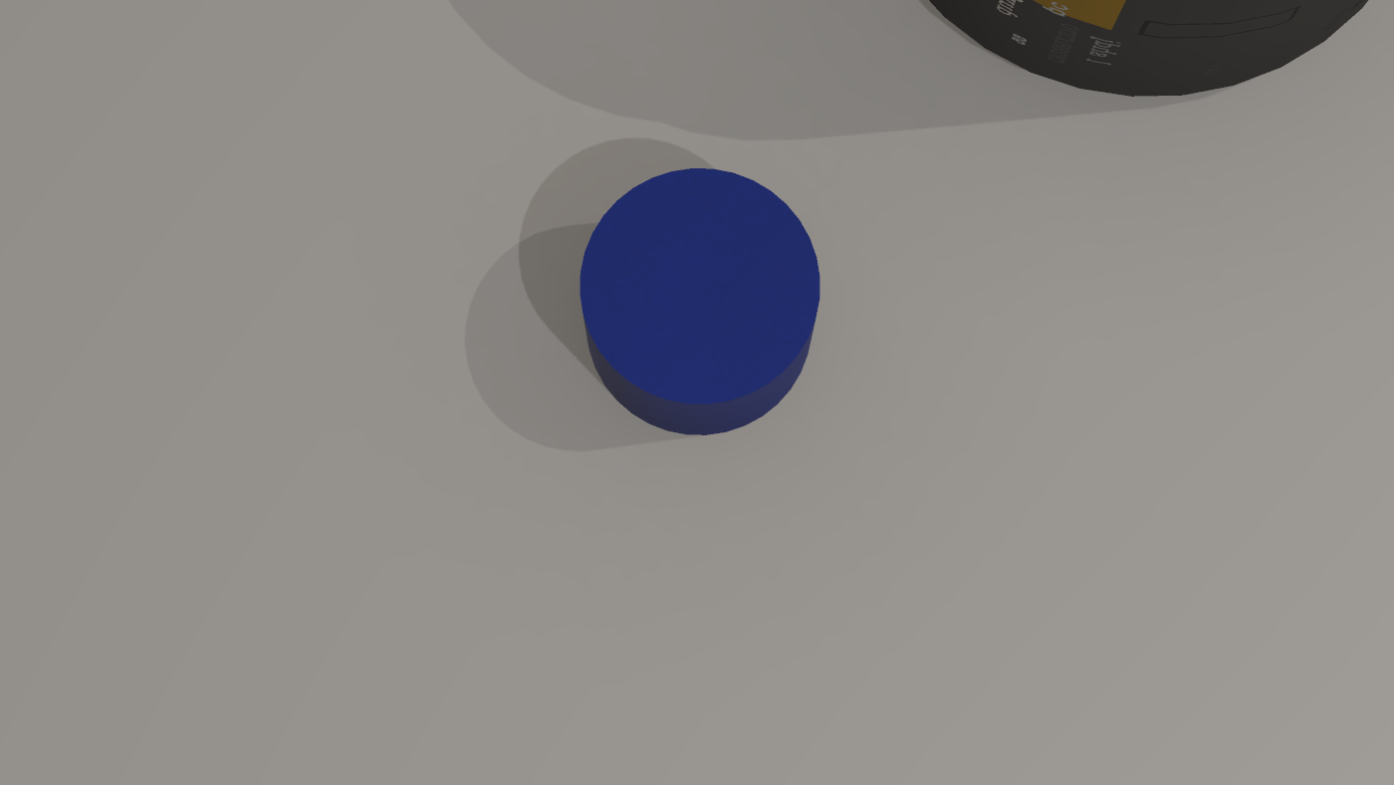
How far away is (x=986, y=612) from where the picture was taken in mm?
441

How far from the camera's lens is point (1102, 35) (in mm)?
421

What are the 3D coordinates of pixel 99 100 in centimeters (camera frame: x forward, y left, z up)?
(45.3, 8.8, 4.3)

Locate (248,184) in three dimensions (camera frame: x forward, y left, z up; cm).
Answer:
(45.1, 6.6, 3.0)

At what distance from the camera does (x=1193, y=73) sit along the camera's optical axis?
436 millimetres

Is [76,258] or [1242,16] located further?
[76,258]

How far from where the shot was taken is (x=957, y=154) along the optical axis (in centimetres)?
45.2

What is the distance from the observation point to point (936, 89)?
0.45m

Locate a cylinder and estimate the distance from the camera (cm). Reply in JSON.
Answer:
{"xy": [699, 300], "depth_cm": 42.0}

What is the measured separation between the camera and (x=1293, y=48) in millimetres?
438

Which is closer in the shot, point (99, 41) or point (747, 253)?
point (747, 253)

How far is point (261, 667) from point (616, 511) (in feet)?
0.18

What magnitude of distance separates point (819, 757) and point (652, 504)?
43mm

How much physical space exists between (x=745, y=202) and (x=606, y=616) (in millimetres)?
64

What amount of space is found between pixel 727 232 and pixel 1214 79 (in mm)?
76

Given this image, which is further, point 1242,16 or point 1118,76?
point 1118,76

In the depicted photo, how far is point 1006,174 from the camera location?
45.2 cm

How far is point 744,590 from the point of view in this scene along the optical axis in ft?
1.45
